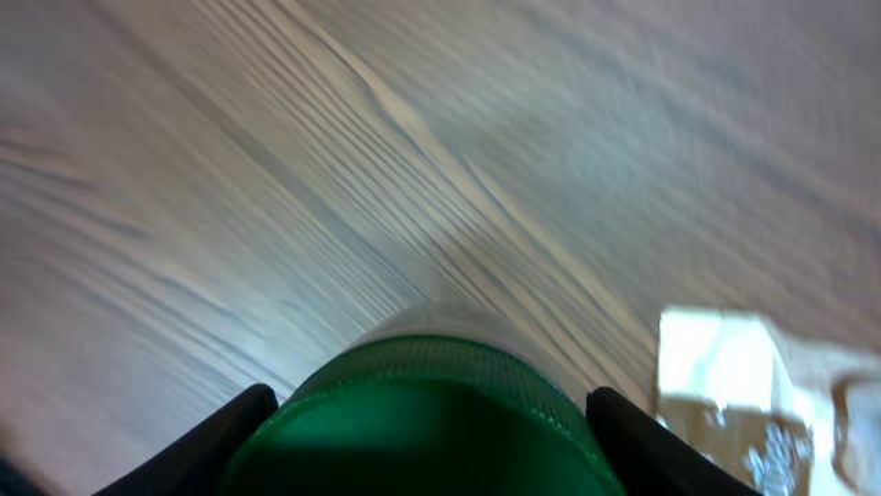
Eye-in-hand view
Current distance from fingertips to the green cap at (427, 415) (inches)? 1.2 in
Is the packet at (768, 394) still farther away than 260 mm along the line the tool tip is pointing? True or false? false
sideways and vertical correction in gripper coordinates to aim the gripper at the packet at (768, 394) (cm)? 17.8 cm right; 10.0 cm down
